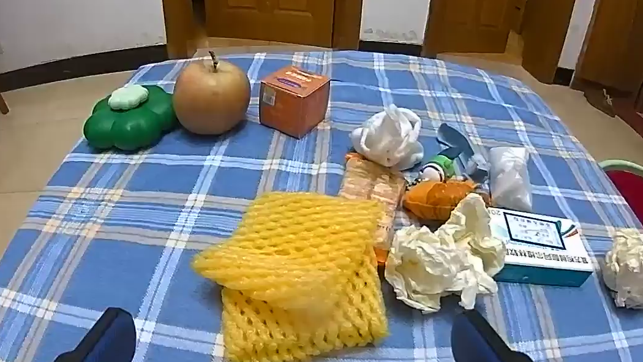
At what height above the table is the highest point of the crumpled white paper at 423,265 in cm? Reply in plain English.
It reaches 4.6 cm.
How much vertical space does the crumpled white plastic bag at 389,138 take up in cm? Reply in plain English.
It stands 4.8 cm high.
